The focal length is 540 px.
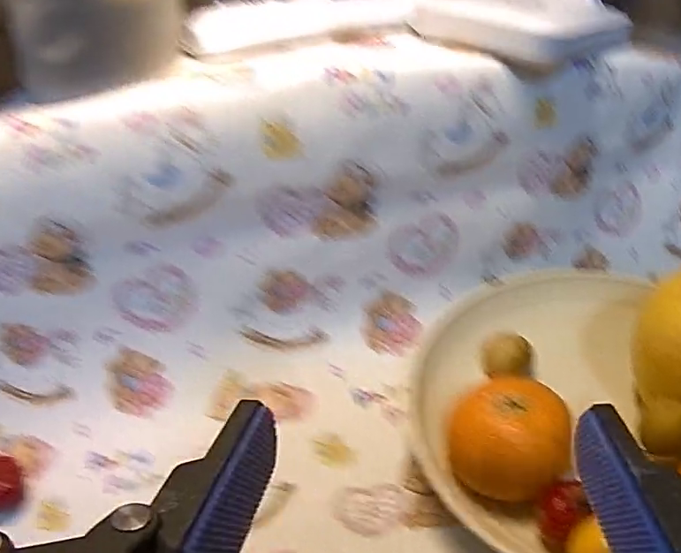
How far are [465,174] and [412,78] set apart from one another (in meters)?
0.057

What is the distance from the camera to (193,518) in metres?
0.077

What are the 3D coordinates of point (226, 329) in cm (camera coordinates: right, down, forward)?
(-5.5, 2.5, 25.6)

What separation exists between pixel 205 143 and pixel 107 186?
0.143ft

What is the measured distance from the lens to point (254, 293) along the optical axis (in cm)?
25.2

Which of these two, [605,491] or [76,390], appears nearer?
[605,491]

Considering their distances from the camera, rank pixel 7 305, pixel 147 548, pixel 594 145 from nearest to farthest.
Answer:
pixel 147 548
pixel 7 305
pixel 594 145

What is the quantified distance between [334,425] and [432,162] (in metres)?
0.129

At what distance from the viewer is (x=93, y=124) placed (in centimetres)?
19.1

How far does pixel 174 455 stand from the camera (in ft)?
0.752

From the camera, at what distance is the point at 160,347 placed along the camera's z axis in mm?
248

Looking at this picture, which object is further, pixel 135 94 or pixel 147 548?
pixel 135 94

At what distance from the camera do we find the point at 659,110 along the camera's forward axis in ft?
0.895

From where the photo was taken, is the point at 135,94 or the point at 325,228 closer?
the point at 135,94

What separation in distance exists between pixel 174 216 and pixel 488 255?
6.45 inches

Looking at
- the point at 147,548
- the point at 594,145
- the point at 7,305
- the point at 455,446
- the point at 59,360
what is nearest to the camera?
the point at 147,548

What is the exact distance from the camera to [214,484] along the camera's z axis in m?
0.085

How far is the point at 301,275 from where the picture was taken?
0.834 ft

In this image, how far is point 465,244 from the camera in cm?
27.7

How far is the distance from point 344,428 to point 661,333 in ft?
0.472

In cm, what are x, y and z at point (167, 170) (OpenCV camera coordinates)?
(-7.0, -4.1, 20.7)

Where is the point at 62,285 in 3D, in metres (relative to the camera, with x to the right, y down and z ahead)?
(-0.124, 0.004, 0.218)

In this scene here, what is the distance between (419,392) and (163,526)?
161mm
